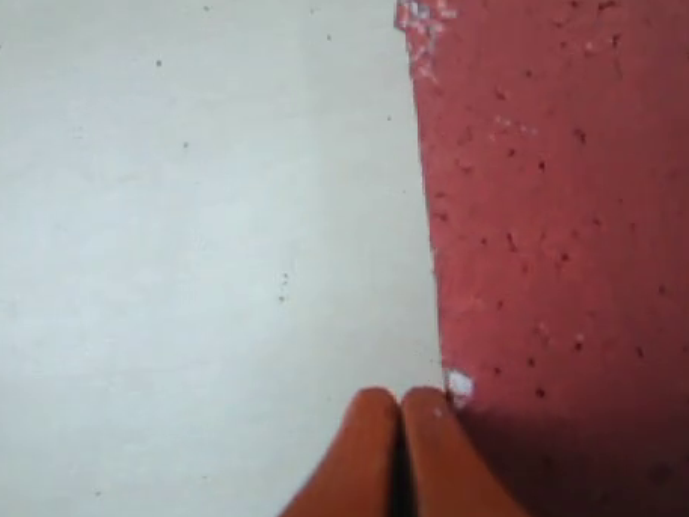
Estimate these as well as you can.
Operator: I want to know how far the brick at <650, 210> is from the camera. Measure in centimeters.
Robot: Maybe 10.9 cm.
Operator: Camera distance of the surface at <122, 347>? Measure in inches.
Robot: Depth: 7.3 in.
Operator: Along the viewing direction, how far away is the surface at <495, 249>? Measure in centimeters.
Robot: 11.3 cm or so.
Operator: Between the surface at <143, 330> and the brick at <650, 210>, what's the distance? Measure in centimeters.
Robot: ~12.4 cm
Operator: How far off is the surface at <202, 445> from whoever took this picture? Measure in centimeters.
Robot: I'd estimate 18.3 cm.
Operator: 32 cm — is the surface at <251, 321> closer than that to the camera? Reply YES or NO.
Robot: YES.
